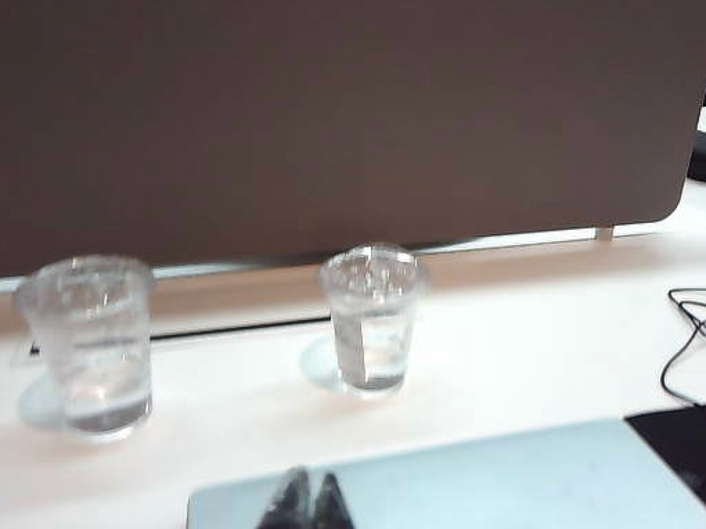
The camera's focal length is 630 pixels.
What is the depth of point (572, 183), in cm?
81.2
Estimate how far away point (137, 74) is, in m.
0.64
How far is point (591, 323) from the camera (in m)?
0.66
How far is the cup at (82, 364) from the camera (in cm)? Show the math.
Real size ~ 14.0 cm
Endpoints: (82, 436), (84, 256)
Apparent size = sqrt((84 - 82)**2 + (436 - 256)**2) = 180 px
Depth = focal length * real size / apparent size = 630 * 14.0 / 180 = 49.0 cm
